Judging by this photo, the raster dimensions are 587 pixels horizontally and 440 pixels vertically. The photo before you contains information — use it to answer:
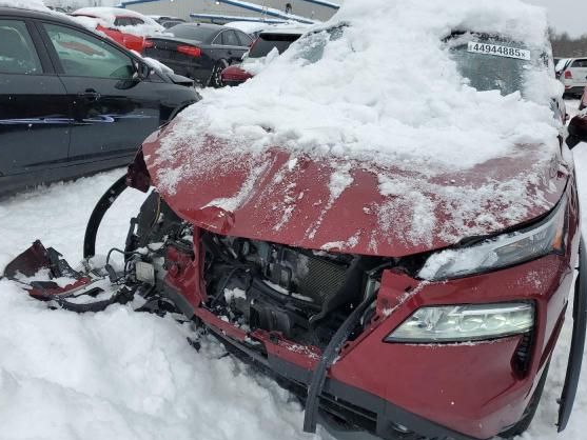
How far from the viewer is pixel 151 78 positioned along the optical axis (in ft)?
17.0

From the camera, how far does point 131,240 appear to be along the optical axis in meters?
2.91

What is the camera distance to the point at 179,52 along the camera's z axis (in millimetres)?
10782

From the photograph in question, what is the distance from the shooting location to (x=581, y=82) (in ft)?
56.2

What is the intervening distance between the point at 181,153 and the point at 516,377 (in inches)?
64.7

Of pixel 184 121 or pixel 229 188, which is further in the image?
pixel 184 121

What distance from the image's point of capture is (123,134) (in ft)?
16.0

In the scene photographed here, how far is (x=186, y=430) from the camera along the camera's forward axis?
1.99 meters

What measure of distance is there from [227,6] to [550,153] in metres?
49.1

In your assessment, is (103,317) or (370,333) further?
(103,317)

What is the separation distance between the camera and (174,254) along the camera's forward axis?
2.44 metres

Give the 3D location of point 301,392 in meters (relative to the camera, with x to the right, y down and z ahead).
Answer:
(0.03, 0.70, 2.12)

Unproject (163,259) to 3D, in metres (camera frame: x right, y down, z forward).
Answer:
(-0.64, 0.20, 2.57)

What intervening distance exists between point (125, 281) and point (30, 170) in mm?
2064

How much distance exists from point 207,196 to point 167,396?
33.3 inches

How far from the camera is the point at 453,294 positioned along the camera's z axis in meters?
1.71

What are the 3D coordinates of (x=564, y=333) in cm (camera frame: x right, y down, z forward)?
(160, 67, 313)

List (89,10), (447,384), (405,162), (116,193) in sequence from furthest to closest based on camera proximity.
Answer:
(89,10), (116,193), (405,162), (447,384)

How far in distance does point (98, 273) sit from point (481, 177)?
2040mm

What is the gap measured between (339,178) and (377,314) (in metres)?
0.54

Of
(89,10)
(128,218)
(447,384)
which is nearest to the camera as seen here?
(447,384)

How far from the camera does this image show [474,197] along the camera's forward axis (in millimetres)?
1856

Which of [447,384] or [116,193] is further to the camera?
[116,193]
